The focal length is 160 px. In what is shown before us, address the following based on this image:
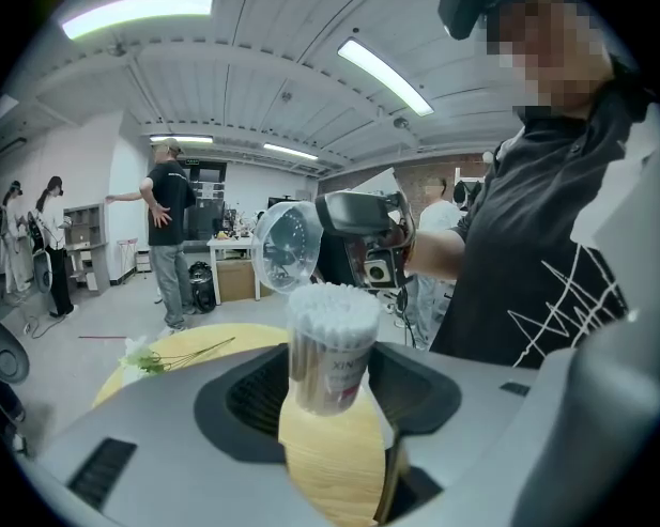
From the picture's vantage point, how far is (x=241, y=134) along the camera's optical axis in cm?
247.9

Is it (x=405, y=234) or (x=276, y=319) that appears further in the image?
(x=276, y=319)

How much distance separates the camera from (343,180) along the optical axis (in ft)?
14.12

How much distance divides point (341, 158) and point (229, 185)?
10.472 feet

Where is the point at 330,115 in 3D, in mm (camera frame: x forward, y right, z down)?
(2140, 15, -2465)

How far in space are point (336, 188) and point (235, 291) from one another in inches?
158.15

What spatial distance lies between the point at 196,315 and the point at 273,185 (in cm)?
427.2

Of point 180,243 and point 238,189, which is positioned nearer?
point 180,243

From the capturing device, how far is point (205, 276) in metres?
1.61

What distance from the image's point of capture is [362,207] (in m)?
0.10

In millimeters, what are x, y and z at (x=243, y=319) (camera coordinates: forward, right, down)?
(1545, -924, 597)

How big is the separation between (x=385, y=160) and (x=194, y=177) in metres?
4.99

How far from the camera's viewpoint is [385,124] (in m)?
1.94

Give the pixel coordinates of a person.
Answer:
(170,242)

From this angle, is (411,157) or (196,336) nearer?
(196,336)

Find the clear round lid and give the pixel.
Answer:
(289, 246)

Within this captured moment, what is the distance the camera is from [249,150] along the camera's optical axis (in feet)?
10.49

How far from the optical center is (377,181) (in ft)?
0.59

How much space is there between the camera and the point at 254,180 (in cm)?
412.4
